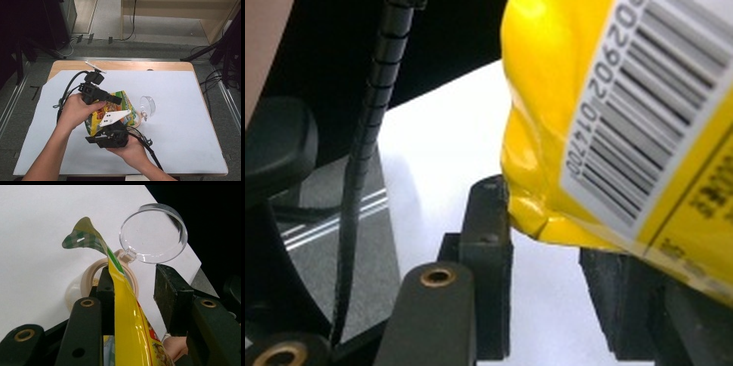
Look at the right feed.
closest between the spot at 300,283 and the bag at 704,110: The bag at 704,110.
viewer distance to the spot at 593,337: 21 cm.
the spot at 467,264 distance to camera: 8 cm.
